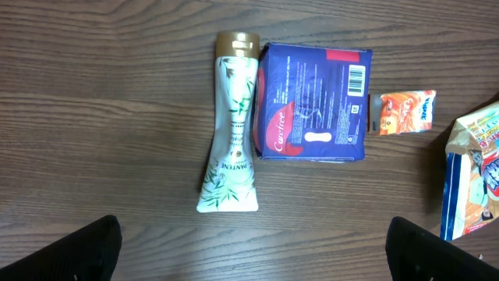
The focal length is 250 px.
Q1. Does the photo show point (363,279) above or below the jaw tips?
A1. In the photo, point (363,279) is below the jaw tips.

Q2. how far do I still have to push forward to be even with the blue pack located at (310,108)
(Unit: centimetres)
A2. About 18.5 cm, forward only.

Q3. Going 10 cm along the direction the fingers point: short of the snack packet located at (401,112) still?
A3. yes

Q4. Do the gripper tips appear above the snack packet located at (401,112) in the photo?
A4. No.

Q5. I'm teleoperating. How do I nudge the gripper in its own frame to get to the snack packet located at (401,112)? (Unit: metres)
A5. Shift 0.185 m right, 0.032 m down and 0.222 m forward.

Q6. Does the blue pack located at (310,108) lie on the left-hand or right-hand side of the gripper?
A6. I'd say right.

